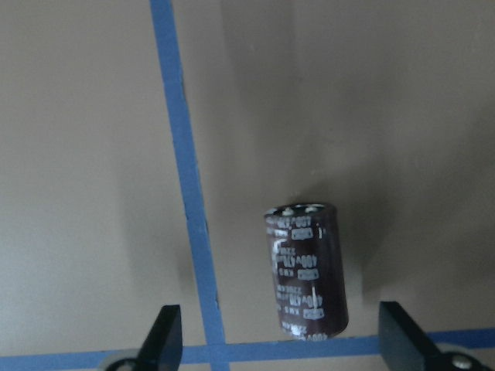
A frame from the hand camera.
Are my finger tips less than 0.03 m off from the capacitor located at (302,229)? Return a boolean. false
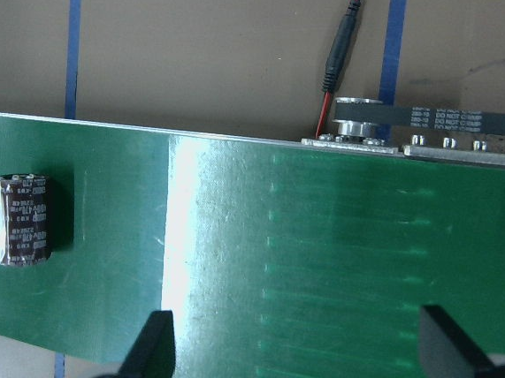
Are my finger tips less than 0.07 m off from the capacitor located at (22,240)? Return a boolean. false
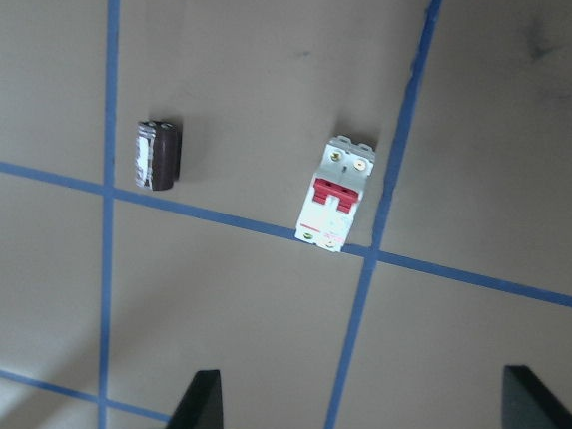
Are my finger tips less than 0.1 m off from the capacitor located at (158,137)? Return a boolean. false
